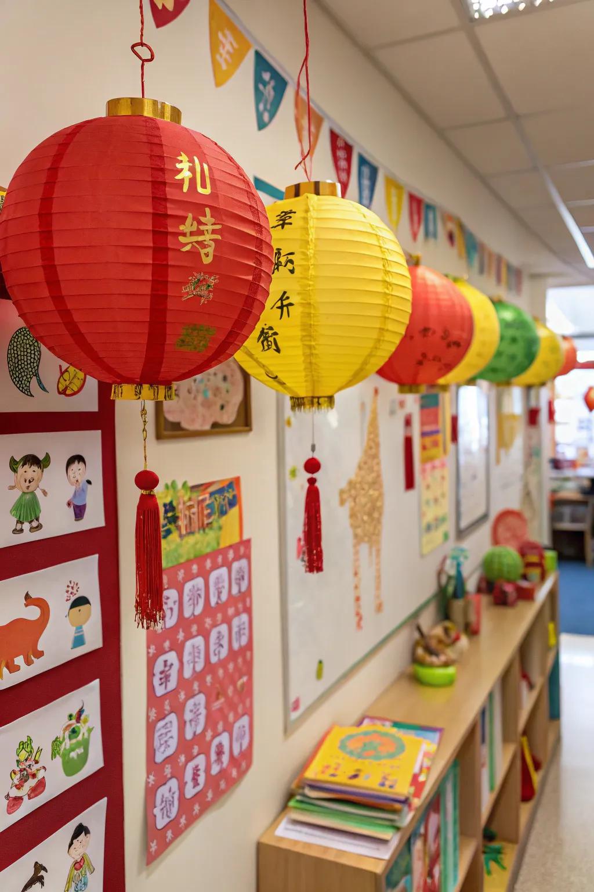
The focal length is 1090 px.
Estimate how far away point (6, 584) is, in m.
1.571
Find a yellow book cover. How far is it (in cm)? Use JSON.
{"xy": [366, 760], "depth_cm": 234.8}
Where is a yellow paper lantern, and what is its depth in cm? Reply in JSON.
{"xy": [327, 298], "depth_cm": 160.4}
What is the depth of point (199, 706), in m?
1.998
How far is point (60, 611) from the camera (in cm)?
165.9
